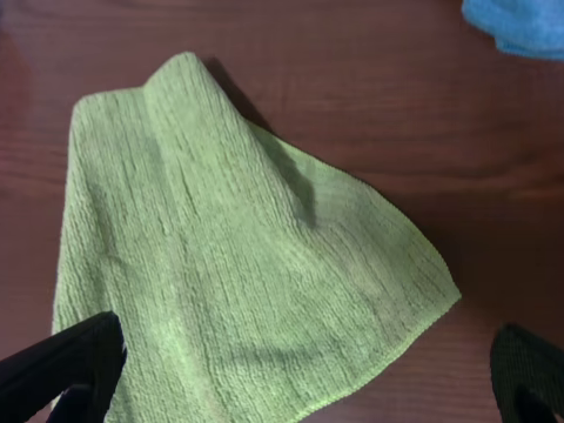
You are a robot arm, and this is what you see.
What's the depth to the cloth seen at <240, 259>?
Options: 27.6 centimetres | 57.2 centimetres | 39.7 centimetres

27.6 centimetres

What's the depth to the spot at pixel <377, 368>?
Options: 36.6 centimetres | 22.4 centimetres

22.4 centimetres

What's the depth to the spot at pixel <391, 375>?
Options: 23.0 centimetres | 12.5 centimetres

23.0 centimetres

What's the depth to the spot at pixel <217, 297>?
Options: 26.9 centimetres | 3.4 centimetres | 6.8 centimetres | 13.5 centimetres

26.9 centimetres

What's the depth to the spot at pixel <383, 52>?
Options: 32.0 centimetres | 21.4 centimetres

32.0 centimetres

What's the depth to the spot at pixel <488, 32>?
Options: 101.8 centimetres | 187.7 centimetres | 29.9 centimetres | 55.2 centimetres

29.9 centimetres

